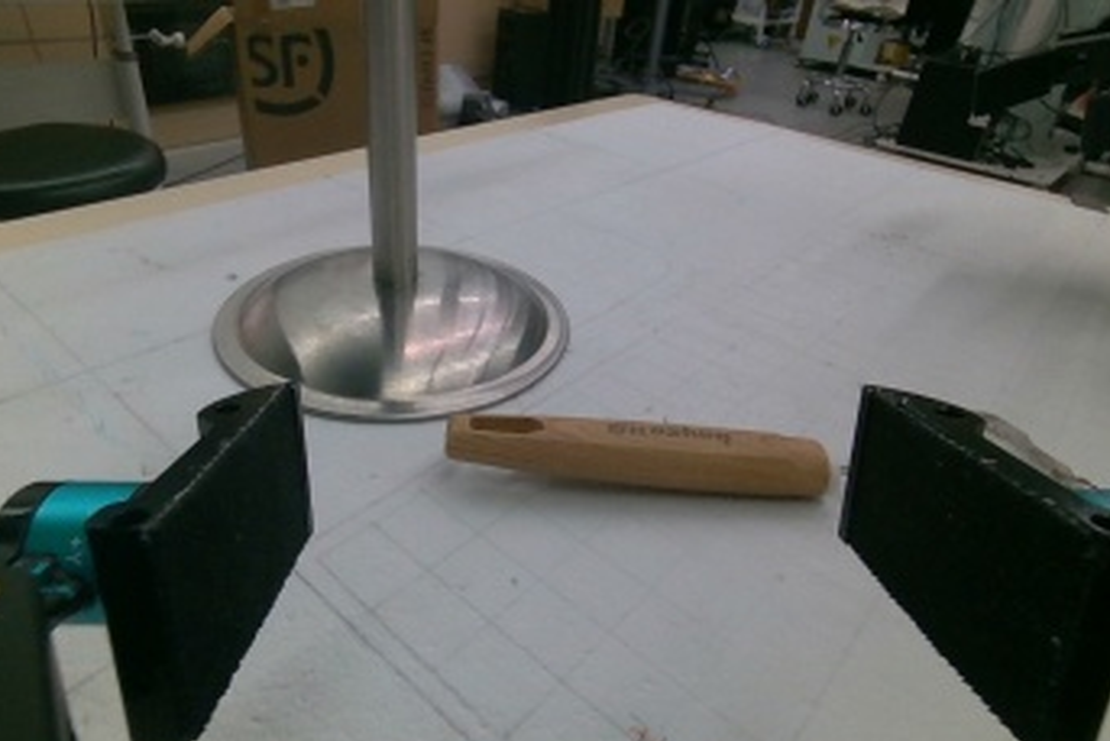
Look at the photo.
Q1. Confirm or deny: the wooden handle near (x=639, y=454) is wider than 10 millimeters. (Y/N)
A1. Y

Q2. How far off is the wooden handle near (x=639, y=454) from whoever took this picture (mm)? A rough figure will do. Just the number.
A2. 215

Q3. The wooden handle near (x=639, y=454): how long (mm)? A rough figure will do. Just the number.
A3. 122

